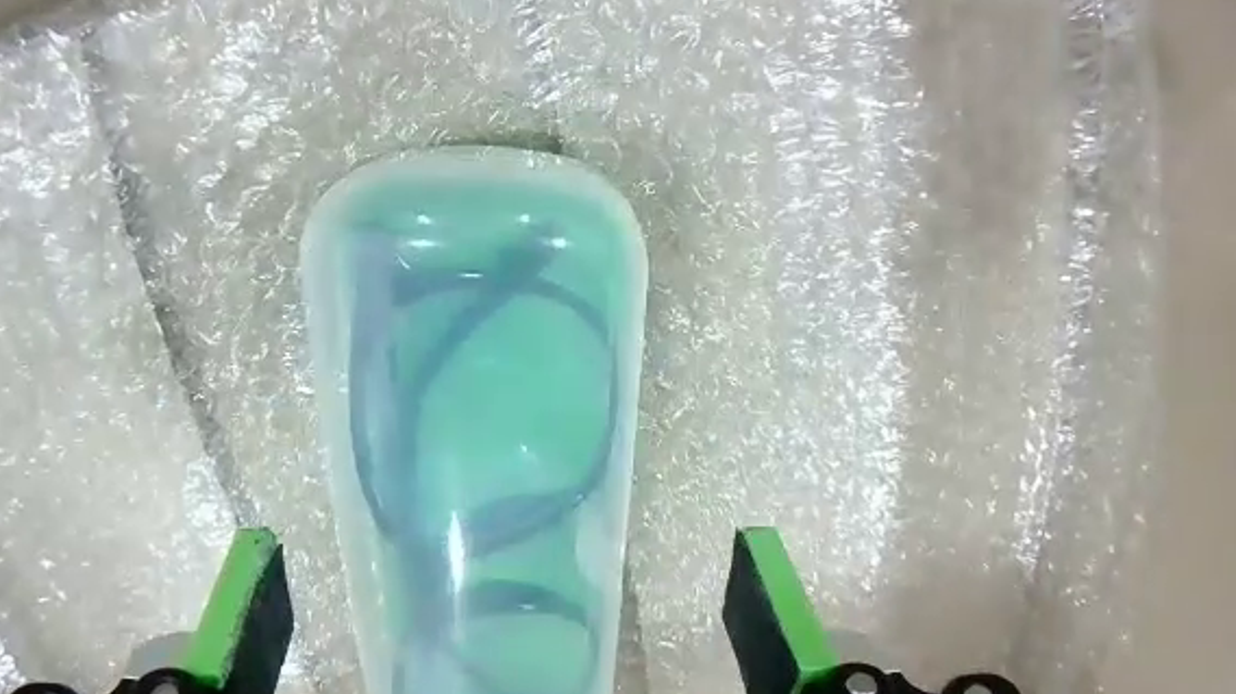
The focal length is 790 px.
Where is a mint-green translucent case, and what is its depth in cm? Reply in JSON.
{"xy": [477, 468], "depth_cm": 15.2}
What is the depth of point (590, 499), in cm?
15.7
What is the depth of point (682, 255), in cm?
15.7
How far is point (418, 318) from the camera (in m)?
0.142
